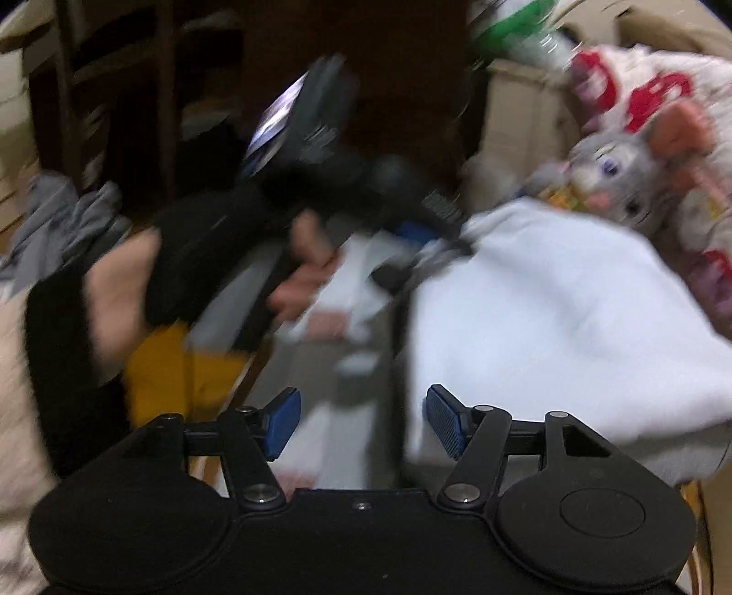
From the camera's point of view, is the spot at column 327, row 417 or the spot at column 364, row 75 farther away? Reply in plain English. the spot at column 364, row 75
Determine whether the spot at column 366, row 122 is located at a distance greater than 8 inches from the camera. Return a boolean. true
What's the camera depth reading for the spot at column 157, row 444, in inches? Reply in plain English. Close to 3 inches.
please estimate depth for the spot at column 272, row 378
Give it in inches. Reply in plain English. Close to 15 inches.
What distance separates the spot at column 207, row 431 from the camera, in inches? Reply in plain English. Looks like 3 inches.
From where this photo was taken, how far away is the spot at column 586, row 200, in inches? Reply in plain English. 16 inches, roughly.
If you measured straight from the spot at column 157, row 444 to the spot at column 366, row 122 with a ruler, what would you get, in inches? Reply in plain English. Roughly 20 inches.
